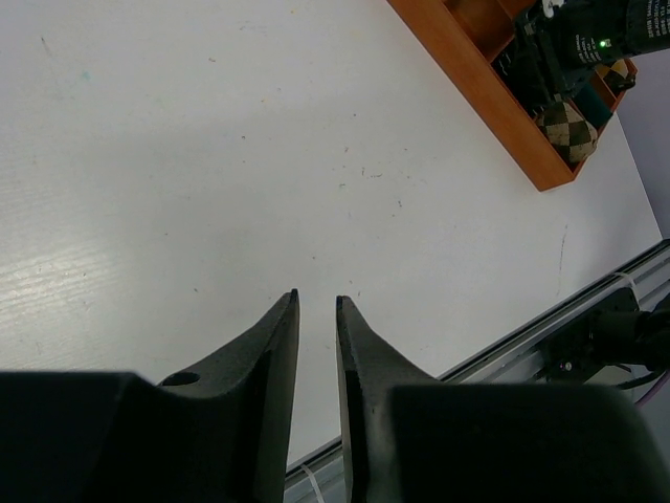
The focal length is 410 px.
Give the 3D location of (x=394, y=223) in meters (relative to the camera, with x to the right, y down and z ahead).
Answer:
(0.063, -0.031, 0.423)

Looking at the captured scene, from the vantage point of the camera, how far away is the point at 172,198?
33.3cm

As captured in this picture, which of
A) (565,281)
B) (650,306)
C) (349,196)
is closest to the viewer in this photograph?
(349,196)

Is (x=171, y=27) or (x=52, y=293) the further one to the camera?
(x=171, y=27)

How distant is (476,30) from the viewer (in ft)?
1.69

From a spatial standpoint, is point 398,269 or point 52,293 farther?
point 398,269

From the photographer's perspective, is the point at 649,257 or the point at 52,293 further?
the point at 649,257

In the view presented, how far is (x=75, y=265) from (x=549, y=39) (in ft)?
1.49

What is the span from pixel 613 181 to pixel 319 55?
48.2 cm

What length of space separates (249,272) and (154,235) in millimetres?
82

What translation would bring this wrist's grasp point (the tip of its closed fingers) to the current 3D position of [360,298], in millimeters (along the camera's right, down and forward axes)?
(32, 24, 244)

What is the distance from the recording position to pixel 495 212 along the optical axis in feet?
1.60

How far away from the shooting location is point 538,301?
49.8 centimetres

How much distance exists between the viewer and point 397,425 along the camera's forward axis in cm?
3.1

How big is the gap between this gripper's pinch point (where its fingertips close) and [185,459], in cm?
10.4

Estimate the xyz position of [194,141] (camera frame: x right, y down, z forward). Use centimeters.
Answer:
(-11.9, -9.6, 34.8)

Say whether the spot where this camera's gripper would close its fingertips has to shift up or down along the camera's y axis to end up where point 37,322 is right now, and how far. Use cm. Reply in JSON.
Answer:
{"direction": "down", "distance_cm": 3.0}

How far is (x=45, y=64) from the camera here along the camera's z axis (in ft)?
1.01

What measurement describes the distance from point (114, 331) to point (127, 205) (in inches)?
3.80

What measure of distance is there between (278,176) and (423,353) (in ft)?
0.74

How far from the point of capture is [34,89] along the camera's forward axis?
0.30 m

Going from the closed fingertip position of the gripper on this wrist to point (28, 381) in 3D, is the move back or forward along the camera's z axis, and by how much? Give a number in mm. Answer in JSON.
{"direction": "back", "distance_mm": 116}

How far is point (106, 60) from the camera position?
328 millimetres

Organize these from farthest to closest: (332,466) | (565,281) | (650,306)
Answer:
(650,306) → (565,281) → (332,466)

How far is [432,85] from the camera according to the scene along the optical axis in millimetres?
478

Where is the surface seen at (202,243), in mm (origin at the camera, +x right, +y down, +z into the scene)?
(-108, -9, 338)

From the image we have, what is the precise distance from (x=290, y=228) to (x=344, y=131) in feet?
0.40
